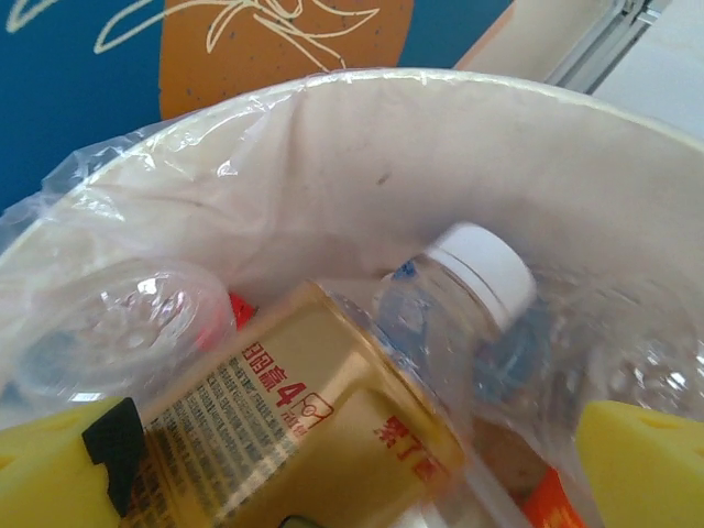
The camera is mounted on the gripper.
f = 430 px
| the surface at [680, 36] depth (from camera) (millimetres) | 427 |
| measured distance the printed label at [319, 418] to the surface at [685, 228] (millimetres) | 107 |
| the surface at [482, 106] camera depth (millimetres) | 124 |
